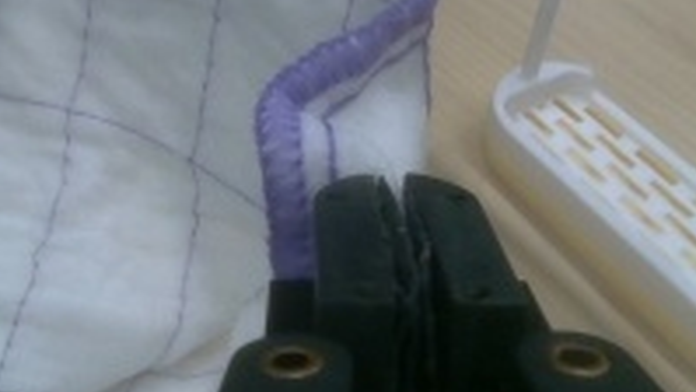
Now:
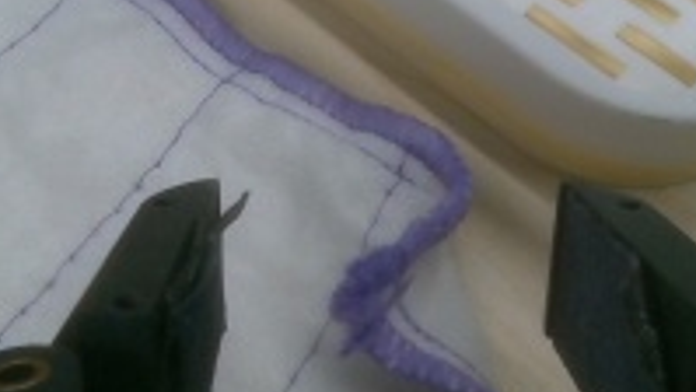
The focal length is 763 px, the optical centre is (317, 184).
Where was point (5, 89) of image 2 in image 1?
hidden
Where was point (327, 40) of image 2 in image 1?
[580, 279]
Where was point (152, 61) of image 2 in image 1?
hidden
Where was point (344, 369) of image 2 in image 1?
out of view
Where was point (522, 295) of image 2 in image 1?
out of view
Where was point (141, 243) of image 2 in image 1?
on the gripper
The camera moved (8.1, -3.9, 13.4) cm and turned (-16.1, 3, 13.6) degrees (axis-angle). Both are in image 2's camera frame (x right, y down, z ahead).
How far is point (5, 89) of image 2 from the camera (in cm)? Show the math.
Match in image 1: hidden, so can't triangulate
Depth by eye ≈ 16.2 cm
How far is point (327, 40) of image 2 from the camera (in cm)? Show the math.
Match in image 1: (580, 279)
Lens distortion: small
Without the rotation = (580, 279) rotated by (16.1, -3, -13.6) degrees = (529, 5)
Shift in x = 529 - 327 = 202 px
Pixels from centre = 529 - 317 = 212 px
Depth = (focal length * move right - pixels from centre * move ahead) / shift = (763 * 8.1 - 212 * 13.4) / 202 = (6180.3 - 2840.8) / 202 = 3339.5 / 202 = 16.5 cm
